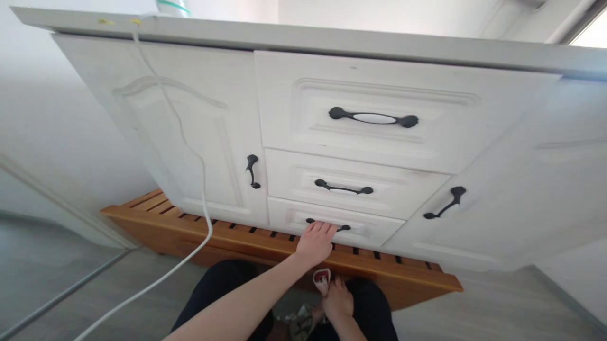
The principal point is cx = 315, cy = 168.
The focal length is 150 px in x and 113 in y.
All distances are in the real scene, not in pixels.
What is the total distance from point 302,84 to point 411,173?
0.295 meters

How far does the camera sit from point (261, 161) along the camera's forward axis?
1.175 feet

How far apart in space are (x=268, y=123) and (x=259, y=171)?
0.169 metres

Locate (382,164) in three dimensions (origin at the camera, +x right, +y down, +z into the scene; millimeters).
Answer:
(133, -10, 294)

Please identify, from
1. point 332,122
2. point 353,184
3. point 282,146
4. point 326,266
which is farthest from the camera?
point 326,266

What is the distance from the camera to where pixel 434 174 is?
0.974ft

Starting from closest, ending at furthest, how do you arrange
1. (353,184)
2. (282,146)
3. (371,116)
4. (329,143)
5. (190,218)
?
1. (371,116)
2. (329,143)
3. (282,146)
4. (353,184)
5. (190,218)

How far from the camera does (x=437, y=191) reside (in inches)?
12.90

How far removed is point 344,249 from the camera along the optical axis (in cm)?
57.1

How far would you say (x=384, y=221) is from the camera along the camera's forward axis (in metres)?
0.418

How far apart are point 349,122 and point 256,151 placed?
0.722ft

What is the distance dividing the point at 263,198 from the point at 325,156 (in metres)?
0.280

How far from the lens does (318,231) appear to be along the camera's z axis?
413 mm

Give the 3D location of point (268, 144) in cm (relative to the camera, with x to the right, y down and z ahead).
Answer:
(-10.1, -6.8, 31.7)

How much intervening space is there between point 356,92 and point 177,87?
326 mm

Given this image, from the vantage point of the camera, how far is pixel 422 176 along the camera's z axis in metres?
0.301

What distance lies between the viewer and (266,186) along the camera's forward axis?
1.354 feet

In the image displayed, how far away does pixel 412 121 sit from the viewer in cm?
22.4

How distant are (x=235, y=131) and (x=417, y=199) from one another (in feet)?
1.520

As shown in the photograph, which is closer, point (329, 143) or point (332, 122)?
point (332, 122)

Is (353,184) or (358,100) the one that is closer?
(358,100)

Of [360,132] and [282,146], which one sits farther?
[282,146]

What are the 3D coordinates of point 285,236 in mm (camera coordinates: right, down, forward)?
(-123, 364, 585)
